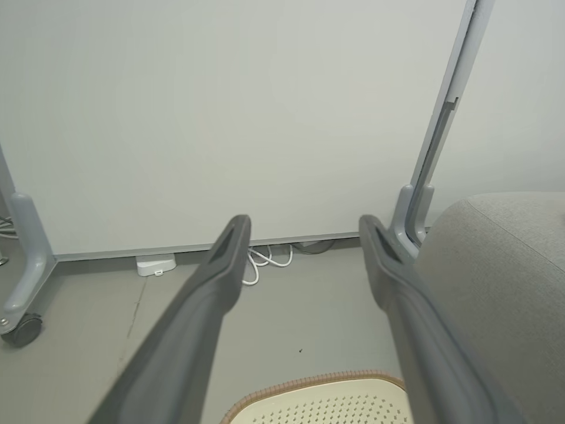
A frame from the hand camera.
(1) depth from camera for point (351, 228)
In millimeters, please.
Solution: 874 millimeters.
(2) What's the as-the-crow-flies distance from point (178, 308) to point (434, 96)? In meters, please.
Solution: 0.821 meters.
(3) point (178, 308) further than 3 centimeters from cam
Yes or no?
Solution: Yes.
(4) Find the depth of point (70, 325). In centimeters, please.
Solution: 65.9 centimeters.
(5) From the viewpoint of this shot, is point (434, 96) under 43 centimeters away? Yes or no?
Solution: No.
